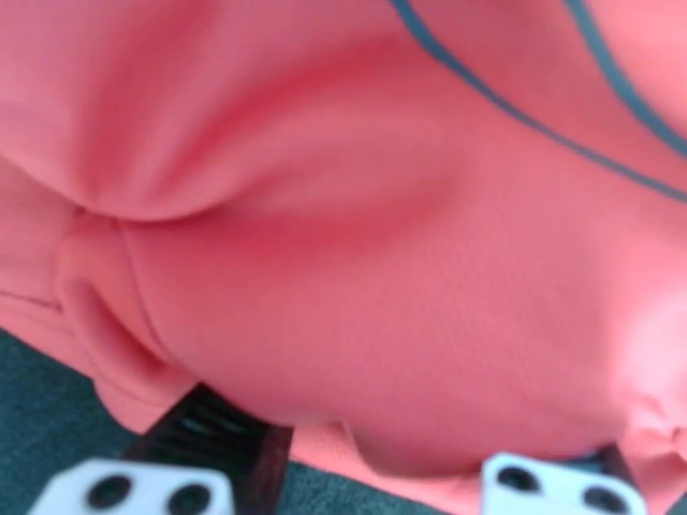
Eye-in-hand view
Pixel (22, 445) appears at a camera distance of 0.130 m.
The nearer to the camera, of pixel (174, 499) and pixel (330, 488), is pixel (174, 499).
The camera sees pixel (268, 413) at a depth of 0.099 m.
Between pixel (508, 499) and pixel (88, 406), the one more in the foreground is pixel (508, 499).
